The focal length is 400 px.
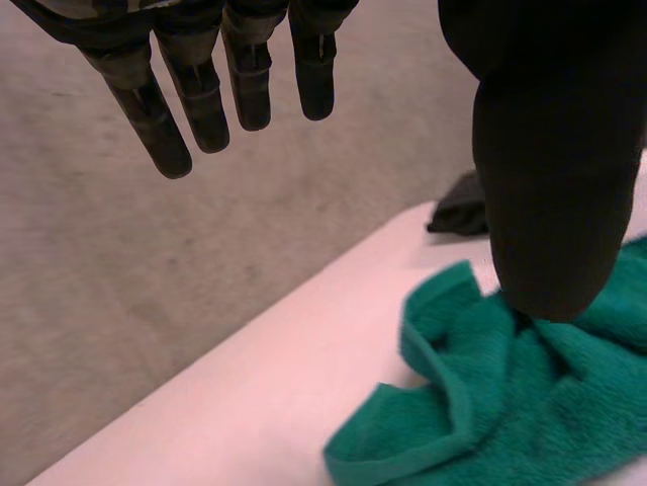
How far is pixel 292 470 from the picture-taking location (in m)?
0.291

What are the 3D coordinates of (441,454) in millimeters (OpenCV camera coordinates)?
(62, 111, 211)

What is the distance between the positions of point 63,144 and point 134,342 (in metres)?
0.291

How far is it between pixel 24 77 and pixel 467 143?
103.8cm

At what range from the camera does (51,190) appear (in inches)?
20.55

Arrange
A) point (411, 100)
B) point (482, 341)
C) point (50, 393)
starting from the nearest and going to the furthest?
point (482, 341) → point (50, 393) → point (411, 100)

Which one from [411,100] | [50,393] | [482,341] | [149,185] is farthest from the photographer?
[411,100]

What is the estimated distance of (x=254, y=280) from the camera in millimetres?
693

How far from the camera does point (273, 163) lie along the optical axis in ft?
2.431

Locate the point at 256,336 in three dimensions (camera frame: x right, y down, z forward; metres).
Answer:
(-0.102, 0.134, 0.592)

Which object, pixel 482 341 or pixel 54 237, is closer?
pixel 482 341

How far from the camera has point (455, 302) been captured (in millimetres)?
322

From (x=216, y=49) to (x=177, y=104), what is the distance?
0.455ft

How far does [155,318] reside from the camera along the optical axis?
1.926 feet

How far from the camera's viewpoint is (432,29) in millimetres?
1097

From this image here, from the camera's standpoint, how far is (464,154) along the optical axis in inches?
45.12

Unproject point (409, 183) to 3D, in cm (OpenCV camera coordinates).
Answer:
(21.1, -15.5, 98.1)

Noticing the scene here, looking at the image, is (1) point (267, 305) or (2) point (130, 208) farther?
(1) point (267, 305)

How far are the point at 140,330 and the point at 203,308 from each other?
0.099 metres

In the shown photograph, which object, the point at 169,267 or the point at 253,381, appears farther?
the point at 169,267

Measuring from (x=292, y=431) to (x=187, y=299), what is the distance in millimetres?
350

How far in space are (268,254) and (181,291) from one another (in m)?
0.167

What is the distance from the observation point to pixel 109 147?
0.571 metres
